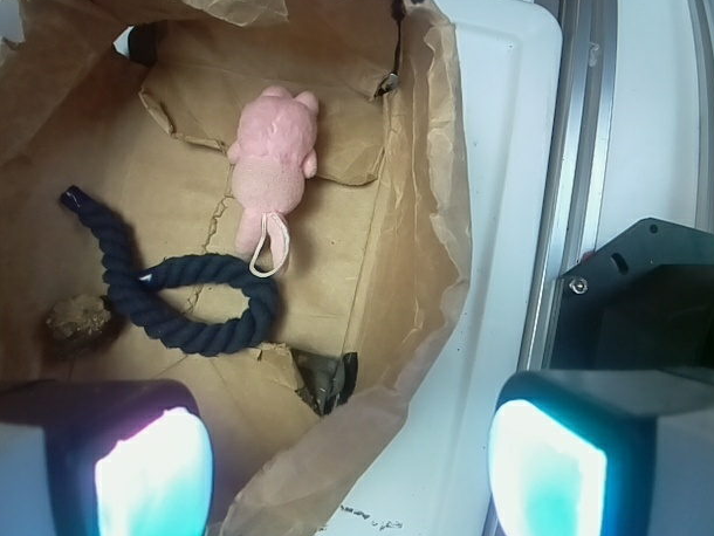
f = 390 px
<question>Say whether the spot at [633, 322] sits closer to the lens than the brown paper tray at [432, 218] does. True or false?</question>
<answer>False</answer>
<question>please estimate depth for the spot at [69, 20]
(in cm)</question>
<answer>Around 14.8cm.</answer>
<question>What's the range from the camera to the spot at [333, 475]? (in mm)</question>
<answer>Maybe 97mm.</answer>
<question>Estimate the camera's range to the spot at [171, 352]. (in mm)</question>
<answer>I'd say 210mm.</answer>
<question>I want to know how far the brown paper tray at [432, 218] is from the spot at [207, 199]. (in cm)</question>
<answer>approx 16.8cm</answer>
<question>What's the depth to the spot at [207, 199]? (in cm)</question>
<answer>22.4cm or so.</answer>
